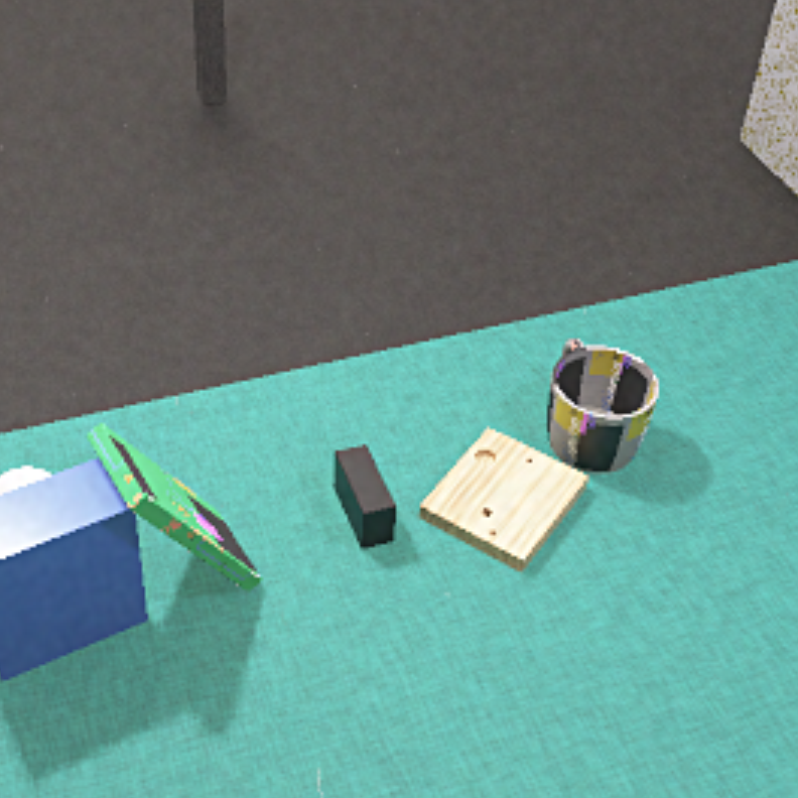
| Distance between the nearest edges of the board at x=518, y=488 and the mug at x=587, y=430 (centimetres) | 1.0 centimeters |
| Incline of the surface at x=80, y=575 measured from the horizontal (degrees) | 90 degrees |
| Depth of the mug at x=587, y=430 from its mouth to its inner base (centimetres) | 5.7 centimeters |
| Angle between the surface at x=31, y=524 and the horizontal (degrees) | 0 degrees |
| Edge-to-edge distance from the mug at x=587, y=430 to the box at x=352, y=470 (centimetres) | 14.2 centimeters |
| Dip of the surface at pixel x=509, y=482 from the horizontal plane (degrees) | 1 degree |
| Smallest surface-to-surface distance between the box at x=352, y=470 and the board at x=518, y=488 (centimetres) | 2.5 centimeters |
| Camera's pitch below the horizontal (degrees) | 44 degrees |
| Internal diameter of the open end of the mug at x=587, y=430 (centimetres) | 7.1 centimeters |
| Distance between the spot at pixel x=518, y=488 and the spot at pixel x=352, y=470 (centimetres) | 12.5 centimeters |
